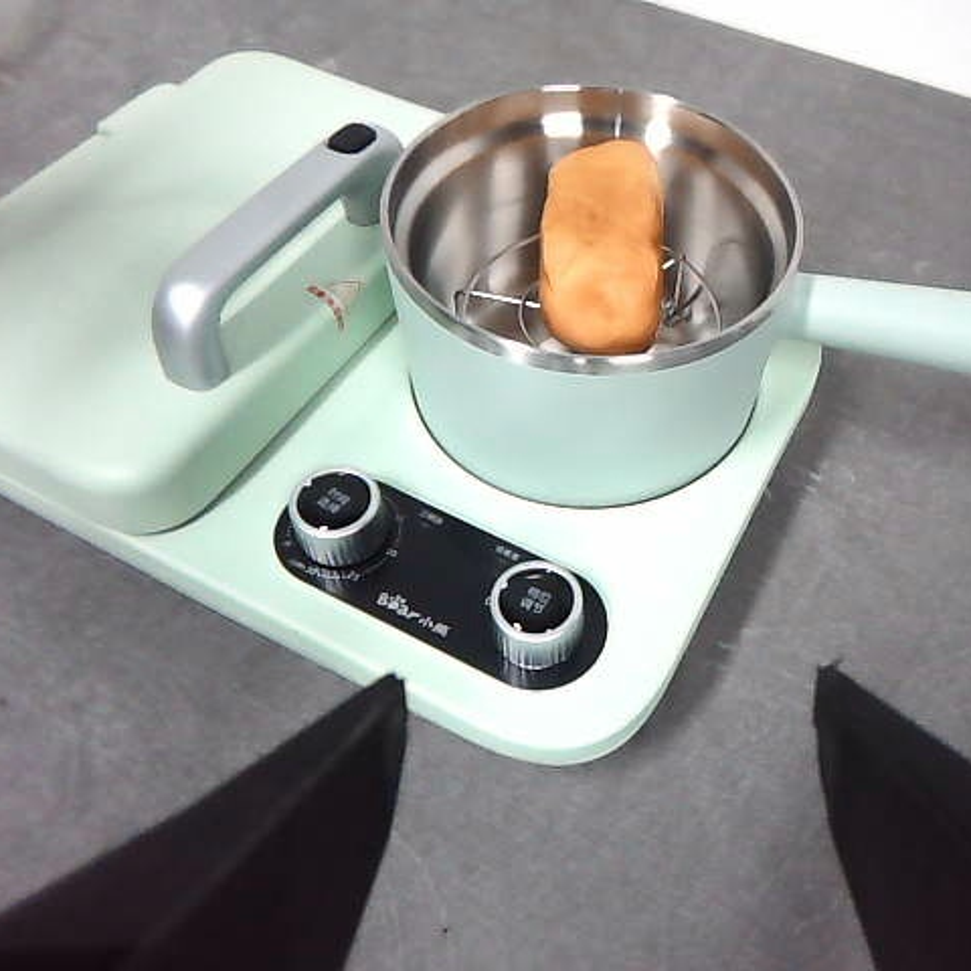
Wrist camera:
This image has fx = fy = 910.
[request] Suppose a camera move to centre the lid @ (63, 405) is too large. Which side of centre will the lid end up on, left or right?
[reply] right
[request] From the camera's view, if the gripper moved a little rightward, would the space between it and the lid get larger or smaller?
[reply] larger
